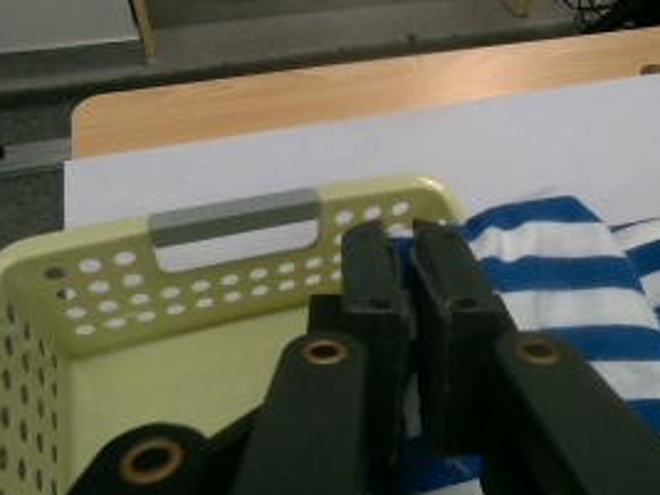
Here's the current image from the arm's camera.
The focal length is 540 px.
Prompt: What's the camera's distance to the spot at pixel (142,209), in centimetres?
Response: 35.1 centimetres, roughly.

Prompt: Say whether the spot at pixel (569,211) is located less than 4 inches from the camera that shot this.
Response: nope

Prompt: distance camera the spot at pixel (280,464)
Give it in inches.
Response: About 2.1 inches from the camera.

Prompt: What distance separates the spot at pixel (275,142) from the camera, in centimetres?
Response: The camera is 39.6 centimetres from the spot at pixel (275,142).

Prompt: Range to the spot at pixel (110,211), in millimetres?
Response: 348 millimetres.

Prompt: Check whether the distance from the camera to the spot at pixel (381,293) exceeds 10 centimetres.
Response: nope

